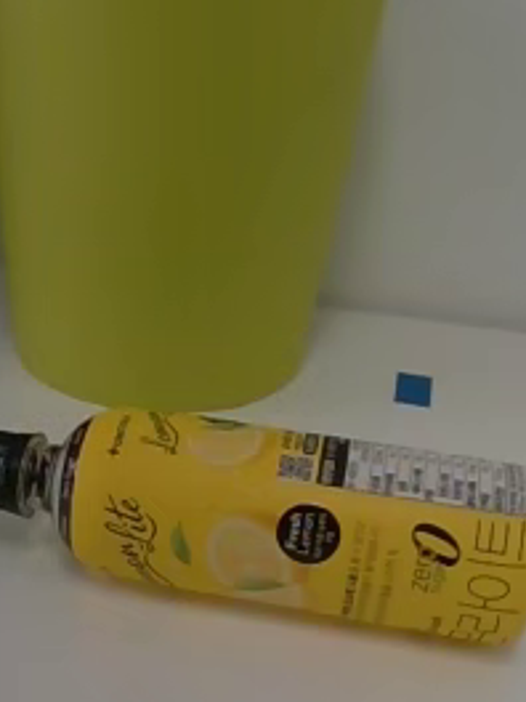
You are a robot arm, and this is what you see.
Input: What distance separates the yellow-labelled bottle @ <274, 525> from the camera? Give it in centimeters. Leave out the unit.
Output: 34.8
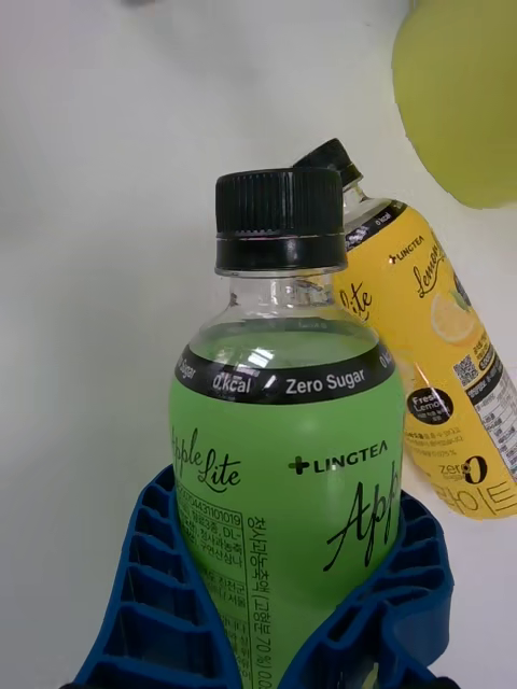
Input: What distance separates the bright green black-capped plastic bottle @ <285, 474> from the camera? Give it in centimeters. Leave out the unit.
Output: 13.0
